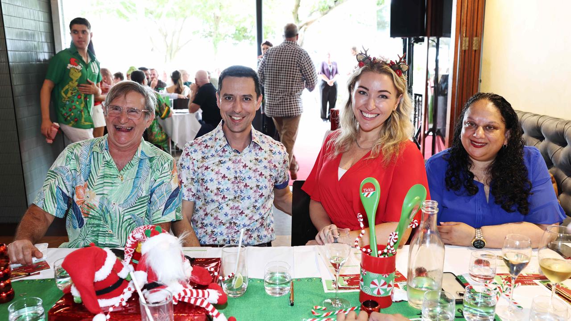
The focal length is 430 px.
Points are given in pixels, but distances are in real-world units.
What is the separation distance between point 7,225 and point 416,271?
419 cm

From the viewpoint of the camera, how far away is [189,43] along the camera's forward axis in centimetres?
812

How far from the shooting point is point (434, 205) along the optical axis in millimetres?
1208

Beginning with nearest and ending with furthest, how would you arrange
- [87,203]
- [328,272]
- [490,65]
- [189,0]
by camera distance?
[328,272], [87,203], [490,65], [189,0]

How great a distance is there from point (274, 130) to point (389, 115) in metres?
4.34

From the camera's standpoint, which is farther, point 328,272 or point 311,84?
point 311,84

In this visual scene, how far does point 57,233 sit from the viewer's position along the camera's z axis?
3916 millimetres

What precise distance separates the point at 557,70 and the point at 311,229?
208cm

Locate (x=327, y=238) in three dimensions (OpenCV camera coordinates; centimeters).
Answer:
(14, 26, 140)

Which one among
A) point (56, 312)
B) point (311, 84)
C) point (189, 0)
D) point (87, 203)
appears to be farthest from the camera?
point (189, 0)

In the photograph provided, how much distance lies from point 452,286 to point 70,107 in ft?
13.1

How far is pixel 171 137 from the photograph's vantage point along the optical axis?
19.8 feet

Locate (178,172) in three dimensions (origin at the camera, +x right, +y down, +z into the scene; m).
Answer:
(-0.51, 0.06, 2.01)

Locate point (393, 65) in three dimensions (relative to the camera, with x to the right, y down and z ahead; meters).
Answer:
(0.51, -0.45, 2.01)

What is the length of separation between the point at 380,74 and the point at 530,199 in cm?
85

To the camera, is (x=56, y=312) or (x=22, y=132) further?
(x=22, y=132)

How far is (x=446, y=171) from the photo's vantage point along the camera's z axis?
1.95m

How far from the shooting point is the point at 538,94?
3.06m

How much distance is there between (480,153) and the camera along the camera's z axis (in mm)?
1877

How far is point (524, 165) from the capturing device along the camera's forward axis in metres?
1.86

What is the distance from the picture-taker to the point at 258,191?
82.3 inches

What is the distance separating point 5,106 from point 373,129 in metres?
3.52

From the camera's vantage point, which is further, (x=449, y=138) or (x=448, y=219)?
(x=449, y=138)
